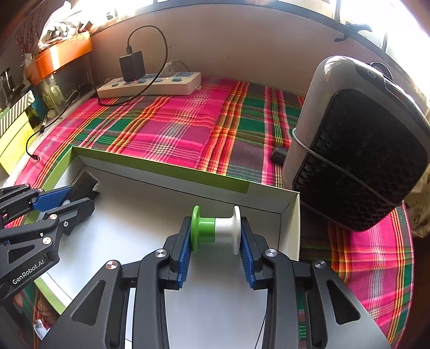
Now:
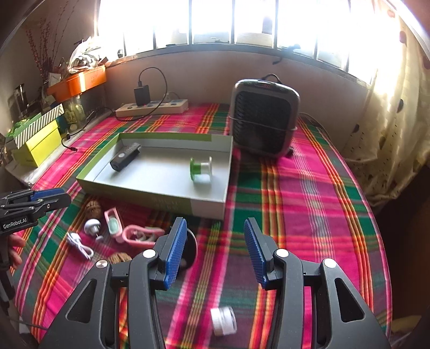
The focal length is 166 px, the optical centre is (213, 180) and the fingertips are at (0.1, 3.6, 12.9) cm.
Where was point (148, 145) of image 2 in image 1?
[117, 172]
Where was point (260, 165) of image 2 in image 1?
[329, 248]
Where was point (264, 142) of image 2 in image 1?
[347, 208]
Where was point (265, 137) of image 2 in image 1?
[352, 202]
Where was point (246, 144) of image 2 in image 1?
[311, 200]
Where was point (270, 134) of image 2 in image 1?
[365, 200]
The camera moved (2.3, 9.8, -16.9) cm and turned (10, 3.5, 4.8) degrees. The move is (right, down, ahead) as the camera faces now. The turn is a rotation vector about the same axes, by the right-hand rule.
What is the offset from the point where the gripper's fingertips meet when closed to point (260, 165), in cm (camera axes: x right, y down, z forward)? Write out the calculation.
In image 1: (329, 248)
Lens distortion: too large to triangulate
Depth ≈ 27.2 cm
Right of the camera = (x - centre x) · depth / focal length = (260 - 213) · 27.2 / 166 = 7.7 cm
Down from the camera = (y - centre y) · depth / focal length = (165 - 180) · 27.2 / 166 = -2.5 cm
Offset = (right, down, depth) - fingertips = (7.7, -2.5, 27.2) - (0.1, 3.6, 12.9) = (7.6, -6.1, 14.3) cm
Would closing now pinch that exact spot? no
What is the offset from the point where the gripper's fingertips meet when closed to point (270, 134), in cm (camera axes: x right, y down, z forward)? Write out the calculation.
In image 1: (365, 200)
Lens distortion: too large to triangulate
Depth ≈ 25.4 cm
Right of the camera ≈ 9.3 cm
Down from the camera ≈ -7.6 cm
Offset = (right, down, depth) - fingertips = (9.3, -7.6, 25.4) - (0.1, 3.6, 12.9) = (9.2, -11.2, 12.5) cm
Would closing now pinch that exact spot? no
